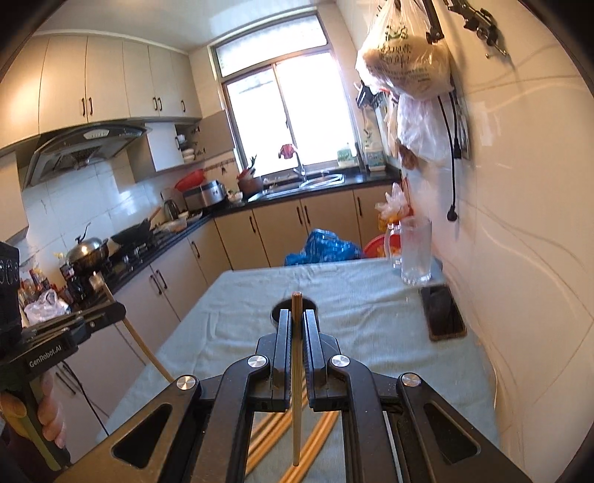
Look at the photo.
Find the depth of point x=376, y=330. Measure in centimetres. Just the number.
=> 41.2
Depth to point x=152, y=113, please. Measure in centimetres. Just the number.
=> 122.3
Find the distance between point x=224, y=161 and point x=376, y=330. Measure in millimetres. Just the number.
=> 2129
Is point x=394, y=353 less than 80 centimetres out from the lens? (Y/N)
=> Y
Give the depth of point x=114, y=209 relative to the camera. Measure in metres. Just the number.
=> 1.307
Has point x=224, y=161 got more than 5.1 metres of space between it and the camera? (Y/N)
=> N
